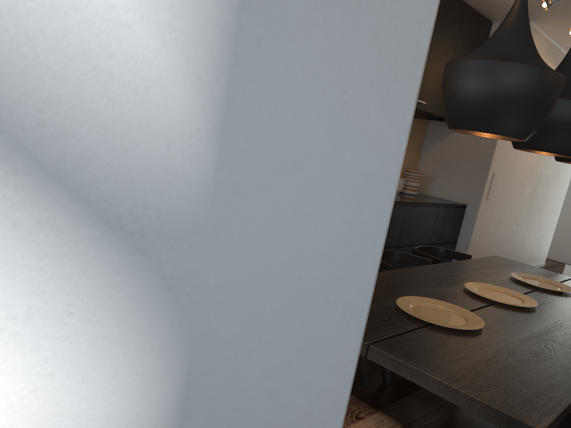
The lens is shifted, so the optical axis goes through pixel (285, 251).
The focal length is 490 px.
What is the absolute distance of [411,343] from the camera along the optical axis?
1.67 metres

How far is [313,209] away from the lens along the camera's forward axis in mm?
237

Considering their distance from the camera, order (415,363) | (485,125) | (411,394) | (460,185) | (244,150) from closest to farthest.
(244,150), (415,363), (485,125), (411,394), (460,185)

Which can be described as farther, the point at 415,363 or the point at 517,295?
the point at 517,295

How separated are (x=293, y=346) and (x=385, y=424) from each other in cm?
236

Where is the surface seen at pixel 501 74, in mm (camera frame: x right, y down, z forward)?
(709, -582, 1623)

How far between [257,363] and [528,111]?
173cm

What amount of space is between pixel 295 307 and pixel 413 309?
6.20ft

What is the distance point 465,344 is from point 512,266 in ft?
6.36

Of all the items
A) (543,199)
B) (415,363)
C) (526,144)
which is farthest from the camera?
(543,199)

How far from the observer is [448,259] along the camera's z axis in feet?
18.0

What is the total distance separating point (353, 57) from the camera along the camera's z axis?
0.74 ft

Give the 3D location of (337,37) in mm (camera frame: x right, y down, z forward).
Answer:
(23, -94, 215)

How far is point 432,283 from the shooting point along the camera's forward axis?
254 centimetres

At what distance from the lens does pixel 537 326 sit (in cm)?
213

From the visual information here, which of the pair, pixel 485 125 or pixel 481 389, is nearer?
pixel 481 389

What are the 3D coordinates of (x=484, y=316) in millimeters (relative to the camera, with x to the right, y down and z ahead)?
(863, 282, 2135)

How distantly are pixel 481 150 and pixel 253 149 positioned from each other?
5.62m

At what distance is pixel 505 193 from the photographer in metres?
5.76

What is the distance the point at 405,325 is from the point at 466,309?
0.50 metres

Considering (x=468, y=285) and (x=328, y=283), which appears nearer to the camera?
(x=328, y=283)

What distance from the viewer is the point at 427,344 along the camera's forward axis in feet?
5.56

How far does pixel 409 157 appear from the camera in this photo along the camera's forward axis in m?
5.65
